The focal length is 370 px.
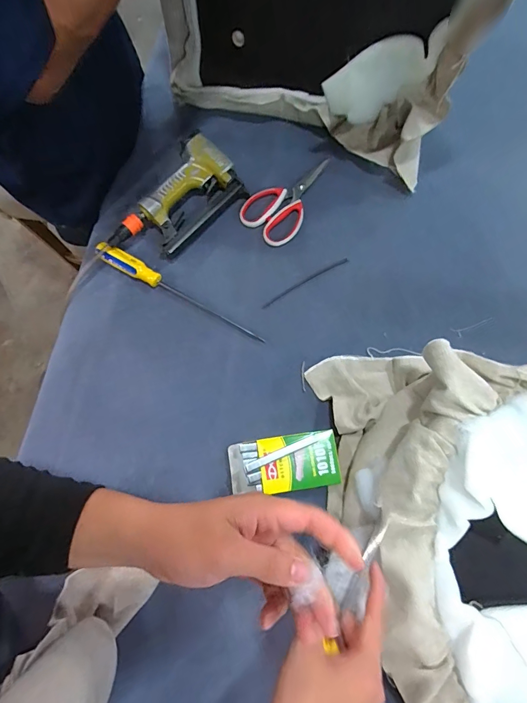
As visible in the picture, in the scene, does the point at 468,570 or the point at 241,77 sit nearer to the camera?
the point at 468,570

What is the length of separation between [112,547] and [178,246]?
459mm

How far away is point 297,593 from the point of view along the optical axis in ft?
0.884

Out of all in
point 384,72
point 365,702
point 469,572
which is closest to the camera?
point 365,702

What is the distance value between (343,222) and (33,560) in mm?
599

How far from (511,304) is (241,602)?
23.99 inches

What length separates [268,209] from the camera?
62.8 centimetres

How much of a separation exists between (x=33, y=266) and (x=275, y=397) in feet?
4.186

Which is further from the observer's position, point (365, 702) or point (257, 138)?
point (257, 138)

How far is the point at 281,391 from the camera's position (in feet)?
1.895

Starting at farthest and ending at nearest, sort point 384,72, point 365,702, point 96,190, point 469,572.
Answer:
point 96,190 > point 384,72 > point 469,572 > point 365,702

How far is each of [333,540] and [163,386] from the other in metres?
0.383

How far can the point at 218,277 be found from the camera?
619 mm

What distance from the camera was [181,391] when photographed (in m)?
0.591

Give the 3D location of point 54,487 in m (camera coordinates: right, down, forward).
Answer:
(-0.178, 0.116, 0.319)

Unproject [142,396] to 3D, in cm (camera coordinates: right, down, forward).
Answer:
(-19.1, 7.1, 59.1)

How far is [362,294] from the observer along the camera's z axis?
2.026 ft

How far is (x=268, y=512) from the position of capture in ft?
0.946

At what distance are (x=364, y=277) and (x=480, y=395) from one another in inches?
10.72

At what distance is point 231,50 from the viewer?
1.892ft

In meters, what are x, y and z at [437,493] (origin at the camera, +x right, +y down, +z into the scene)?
(0.188, 0.153, 0.405)

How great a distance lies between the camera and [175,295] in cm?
60.4

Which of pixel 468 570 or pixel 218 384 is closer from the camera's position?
pixel 468 570
